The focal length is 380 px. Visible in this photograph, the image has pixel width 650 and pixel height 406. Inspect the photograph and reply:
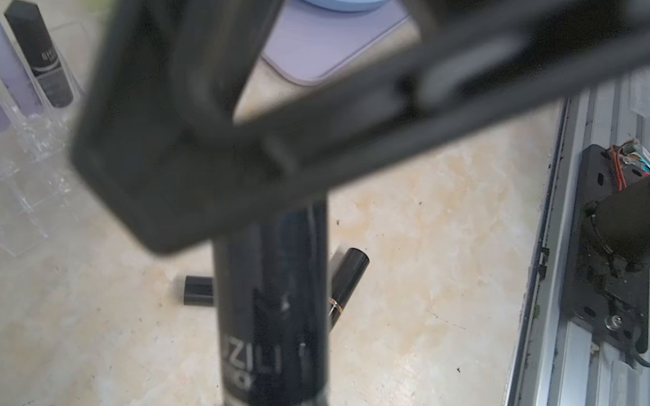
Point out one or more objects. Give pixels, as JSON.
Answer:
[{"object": "clear organizer", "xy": [19, 176]}, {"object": "black lipstick", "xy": [271, 332]}]

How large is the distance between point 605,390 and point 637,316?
0.067 metres

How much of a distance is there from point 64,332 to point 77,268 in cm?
4.1

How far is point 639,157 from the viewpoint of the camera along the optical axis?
0.438 meters

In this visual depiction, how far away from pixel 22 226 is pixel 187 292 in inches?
5.12

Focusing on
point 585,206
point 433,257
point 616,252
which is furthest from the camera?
point 585,206

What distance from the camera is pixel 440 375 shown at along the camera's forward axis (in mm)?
300

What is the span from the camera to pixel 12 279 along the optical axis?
0.734 ft

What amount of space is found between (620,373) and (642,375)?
0.066 feet

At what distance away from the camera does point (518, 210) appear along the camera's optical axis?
398mm

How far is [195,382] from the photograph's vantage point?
9.38 inches

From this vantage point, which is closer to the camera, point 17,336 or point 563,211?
point 17,336

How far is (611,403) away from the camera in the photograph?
13.05 inches

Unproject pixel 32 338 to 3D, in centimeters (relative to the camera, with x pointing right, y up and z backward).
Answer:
(-18.9, -8.2, -21.5)

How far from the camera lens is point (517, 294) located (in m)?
0.355

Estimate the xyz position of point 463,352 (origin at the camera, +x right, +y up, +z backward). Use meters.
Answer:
(0.102, -0.108, -0.314)

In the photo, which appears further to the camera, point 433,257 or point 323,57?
point 323,57

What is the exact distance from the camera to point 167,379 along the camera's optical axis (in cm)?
23.3
